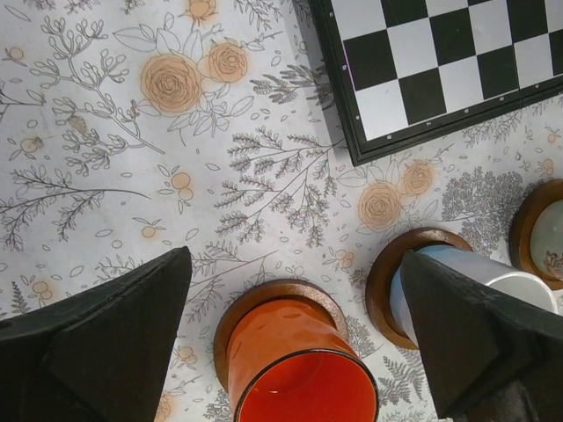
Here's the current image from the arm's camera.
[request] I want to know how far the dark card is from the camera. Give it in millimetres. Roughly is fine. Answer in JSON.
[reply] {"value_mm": null}
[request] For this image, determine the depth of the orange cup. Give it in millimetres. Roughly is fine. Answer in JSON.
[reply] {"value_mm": 299}
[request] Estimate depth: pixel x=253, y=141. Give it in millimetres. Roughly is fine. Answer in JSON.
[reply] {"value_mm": 277}
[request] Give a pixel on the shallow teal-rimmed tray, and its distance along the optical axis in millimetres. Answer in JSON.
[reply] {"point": null, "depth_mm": null}
